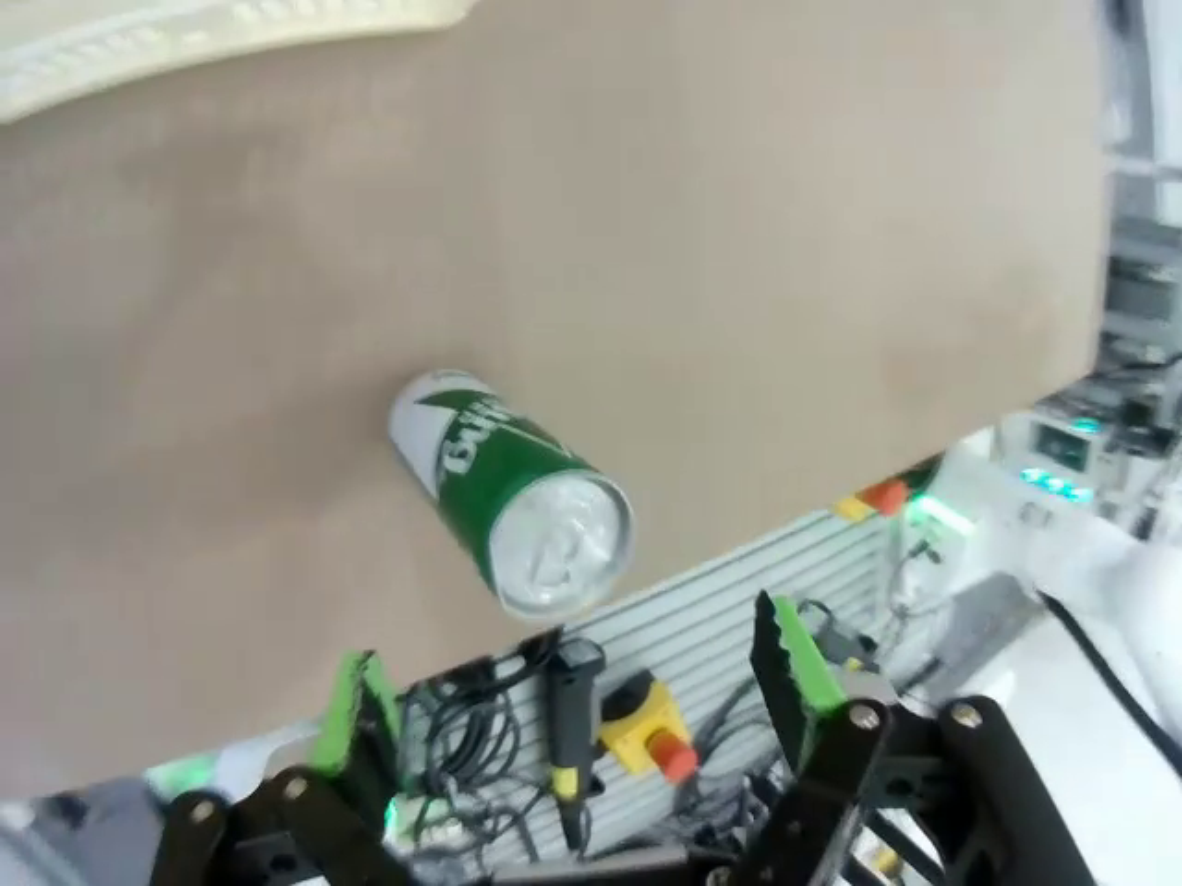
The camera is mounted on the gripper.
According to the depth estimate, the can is 20.1 centimetres from the camera.
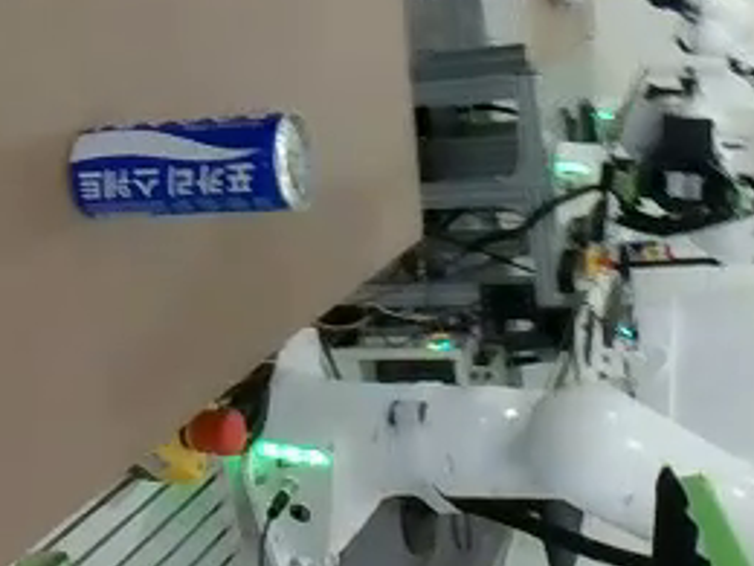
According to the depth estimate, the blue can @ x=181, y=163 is 54.1 centimetres from the camera.
